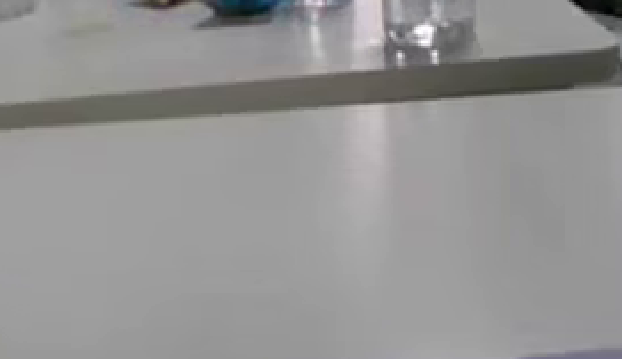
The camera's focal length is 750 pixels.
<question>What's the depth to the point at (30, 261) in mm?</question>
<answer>342</answer>
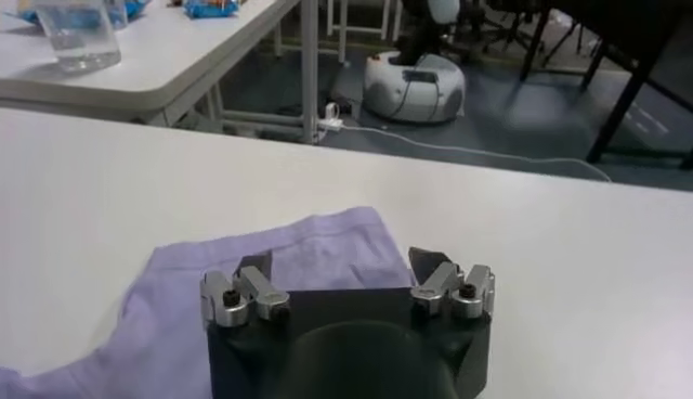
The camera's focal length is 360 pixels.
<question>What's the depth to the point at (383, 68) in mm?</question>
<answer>1920</answer>
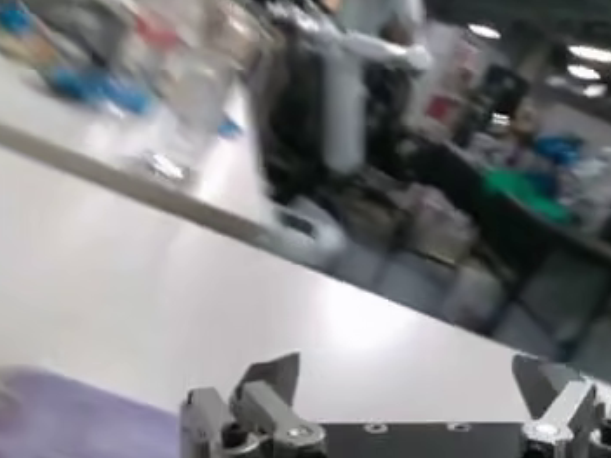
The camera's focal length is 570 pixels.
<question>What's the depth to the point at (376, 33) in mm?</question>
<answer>2078</answer>
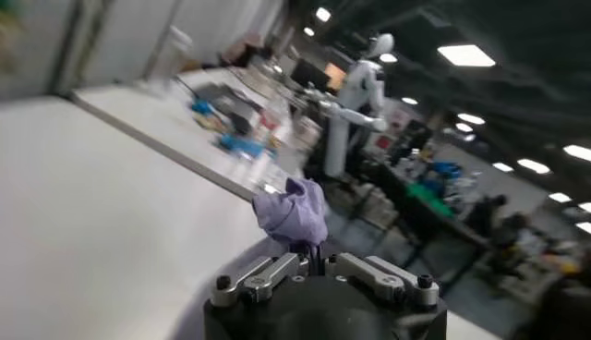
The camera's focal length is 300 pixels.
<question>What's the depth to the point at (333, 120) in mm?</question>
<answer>2144</answer>
